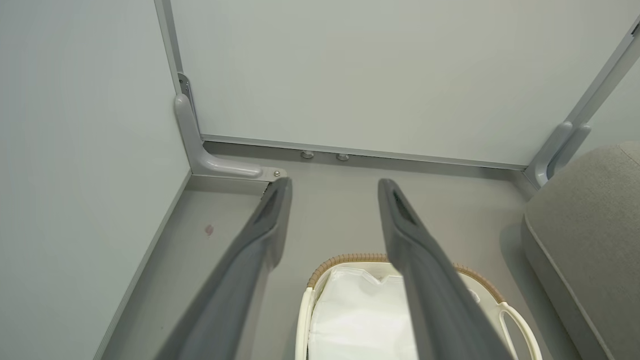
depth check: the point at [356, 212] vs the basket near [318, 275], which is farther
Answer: point at [356, 212]
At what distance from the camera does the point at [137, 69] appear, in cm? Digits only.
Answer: 37.9
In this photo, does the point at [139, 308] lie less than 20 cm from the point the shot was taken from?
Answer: No.
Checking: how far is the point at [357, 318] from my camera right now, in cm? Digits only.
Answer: 44.3
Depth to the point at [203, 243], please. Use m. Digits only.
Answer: 0.580
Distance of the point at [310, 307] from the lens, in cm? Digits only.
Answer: 37.7
